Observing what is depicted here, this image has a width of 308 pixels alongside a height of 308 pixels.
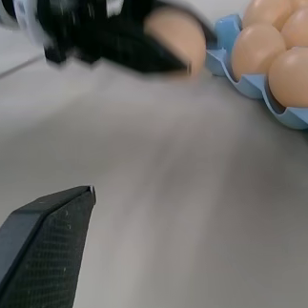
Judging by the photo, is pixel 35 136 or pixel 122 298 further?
pixel 35 136

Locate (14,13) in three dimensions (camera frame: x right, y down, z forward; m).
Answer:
(-0.091, -0.093, 0.265)

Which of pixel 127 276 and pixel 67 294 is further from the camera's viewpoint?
pixel 127 276

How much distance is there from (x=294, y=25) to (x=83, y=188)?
241mm

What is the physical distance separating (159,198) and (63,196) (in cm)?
14.3

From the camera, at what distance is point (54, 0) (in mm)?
235

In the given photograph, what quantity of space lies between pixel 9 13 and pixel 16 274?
0.243m

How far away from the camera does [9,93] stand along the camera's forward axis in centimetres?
34.7

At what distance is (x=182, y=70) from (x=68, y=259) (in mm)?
158

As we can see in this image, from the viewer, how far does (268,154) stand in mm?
242

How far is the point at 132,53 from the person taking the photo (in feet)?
0.733

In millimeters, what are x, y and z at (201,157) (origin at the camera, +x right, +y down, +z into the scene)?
(32, 3, 250)

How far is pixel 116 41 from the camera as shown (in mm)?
223

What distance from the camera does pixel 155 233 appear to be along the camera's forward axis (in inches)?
8.41

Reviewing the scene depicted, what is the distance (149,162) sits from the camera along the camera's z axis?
0.837ft

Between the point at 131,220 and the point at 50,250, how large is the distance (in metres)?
0.149

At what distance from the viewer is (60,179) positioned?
0.848ft

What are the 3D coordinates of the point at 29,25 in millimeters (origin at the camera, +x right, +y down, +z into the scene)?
(-76, -79, 245)

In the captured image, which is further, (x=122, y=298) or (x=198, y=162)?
(x=198, y=162)

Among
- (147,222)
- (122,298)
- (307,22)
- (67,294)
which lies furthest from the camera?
(307,22)

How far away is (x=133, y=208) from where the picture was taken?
230 mm

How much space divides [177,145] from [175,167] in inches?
0.80

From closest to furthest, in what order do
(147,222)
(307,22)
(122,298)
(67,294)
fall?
(67,294) → (122,298) → (147,222) → (307,22)
